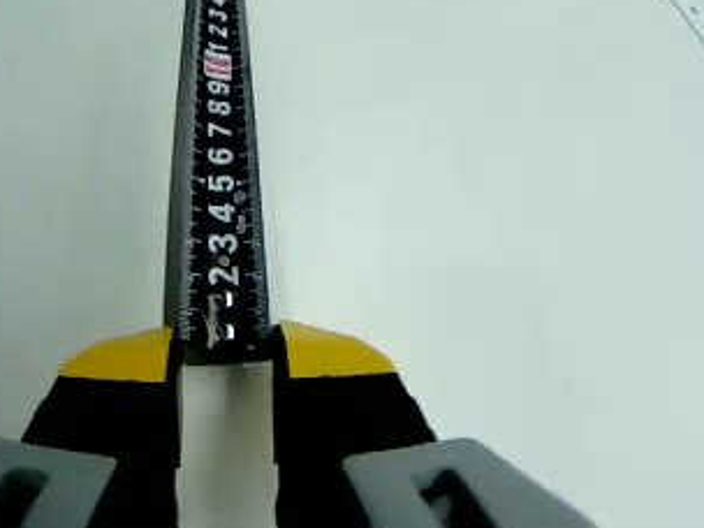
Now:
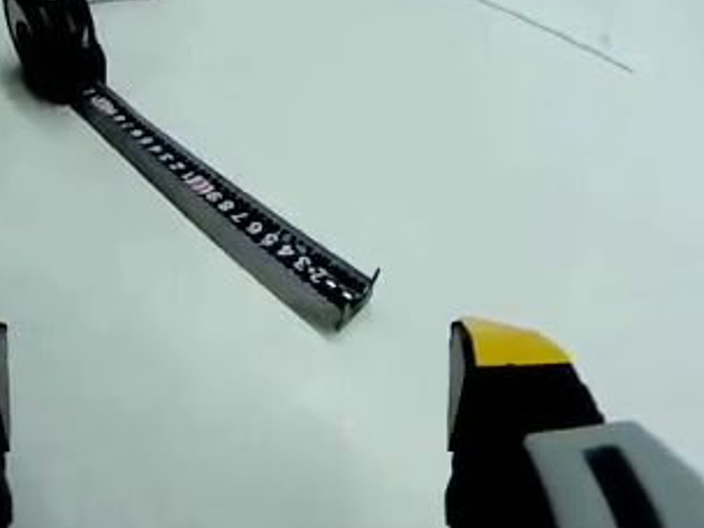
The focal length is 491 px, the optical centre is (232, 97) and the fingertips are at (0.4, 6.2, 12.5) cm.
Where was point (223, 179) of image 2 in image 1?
[248, 77]
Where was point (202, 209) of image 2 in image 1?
[190, 94]
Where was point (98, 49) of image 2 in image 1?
out of view
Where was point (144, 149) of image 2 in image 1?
out of view
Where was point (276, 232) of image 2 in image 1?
[237, 181]
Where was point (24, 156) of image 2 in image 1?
out of view
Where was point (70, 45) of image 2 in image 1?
out of view
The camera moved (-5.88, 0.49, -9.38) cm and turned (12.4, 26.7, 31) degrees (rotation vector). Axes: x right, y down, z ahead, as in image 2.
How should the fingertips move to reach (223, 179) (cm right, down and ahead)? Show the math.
Same point in image 1: (248, 77)
Lens distortion: small
Without the rotation = (248, 77) rotated by (-12.4, -26.7, -31) degrees = (31, 245)
Parallax in x = 31 - 223 = -192 px
Pixels from centre = 31 - 232 = -201 px
Depth = (focal length * move right - pixels from centre * move ahead) / parallax = (491 * (-5.88) - (-201) * (-9.38)) / (-192) = (-2887.08 - 1885.38) / (-192) = -4772.46 / (-192) = 24.9 cm
Right of the camera = (x - centre x) * depth / focal length = (223 - 232) * 24.9 / 491 = -0.5 cm
Down from the camera = (y - centre y) * depth / focal length = (179 - 97) * 24.9 / 491 = 4.2 cm
Offset = (right, down, depth) - fingertips = (-0.5, 4.2, 24.9) - (0.4, 6.2, 12.5) = (-0.9, -2.0, 12.4) cm
Between the fingers? no
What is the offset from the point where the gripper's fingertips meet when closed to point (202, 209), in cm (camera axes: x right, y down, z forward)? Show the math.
Same point in image 1: (190, 94)
Lens distortion: small
Without the rotation = (190, 94) rotated by (-12.4, -26.7, -31) degrees = (-25, 303)
Parallax in x = -25 - 202 = -227 px
Pixels from centre = -25 - 232 = -257 px
Depth = (focal length * move right - pixels from centre * move ahead) / parallax = (491 * (-5.88) - (-257) * (-9.38)) / (-227) = (-2887.08 - 2410.66) / (-227) = -5297.74 / (-227) = 23.3 cm
Right of the camera = (x - centre x) * depth / focal length = (202 - 232) * 23.3 / 491 = -1.4 cm
Down from the camera = (y - centre y) * depth / focal length = (209 - 97) * 23.3 / 491 = 5.3 cm
Offset = (right, down, depth) - fingertips = (-1.4, 5.3, 23.3) - (0.4, 6.2, 12.5) = (-1.8, -0.9, 10.8) cm
Between the fingers? no
